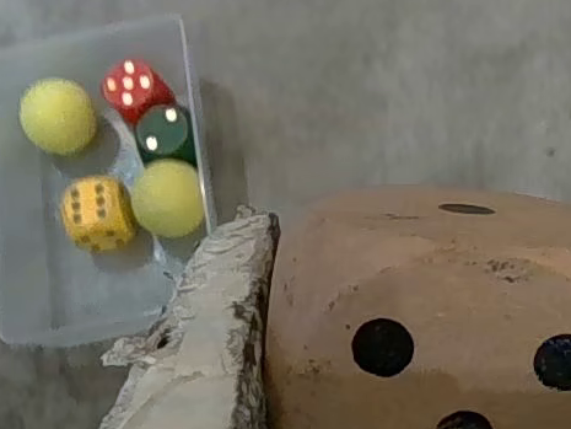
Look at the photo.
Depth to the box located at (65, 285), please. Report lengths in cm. The depth of the box located at (65, 285) is 73 cm.
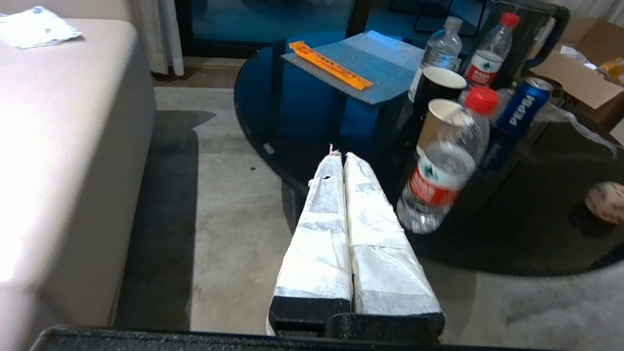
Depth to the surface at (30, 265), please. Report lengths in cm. The depth of the surface at (30, 265) is 37 cm.
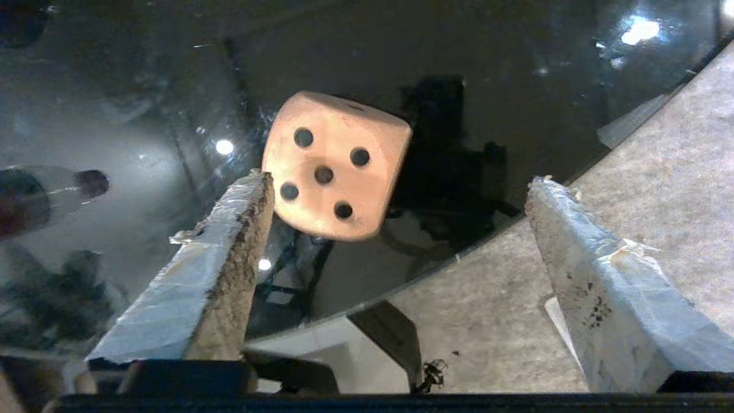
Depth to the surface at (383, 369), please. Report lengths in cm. The depth of the surface at (383, 369) is 43 cm.
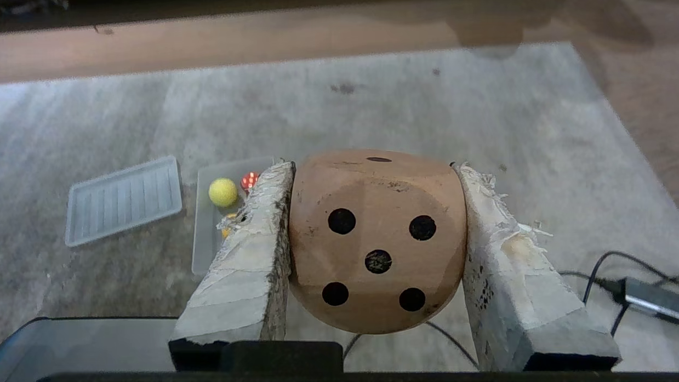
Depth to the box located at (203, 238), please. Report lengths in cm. The depth of the box located at (203, 238) is 81 cm.
